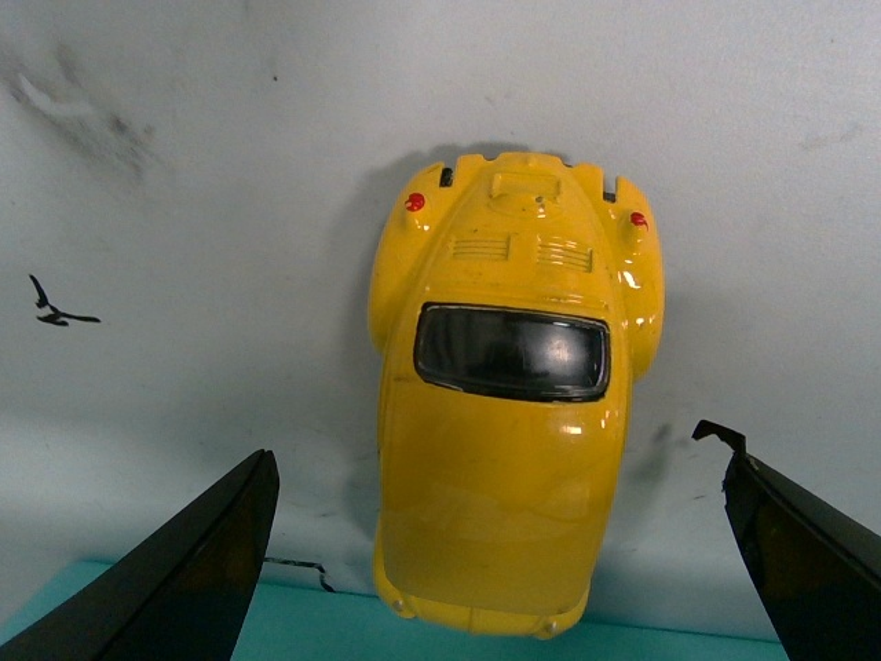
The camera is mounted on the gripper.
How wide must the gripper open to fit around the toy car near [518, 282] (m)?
Around 0.035 meters.

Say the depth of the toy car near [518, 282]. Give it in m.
Around 0.074 meters.

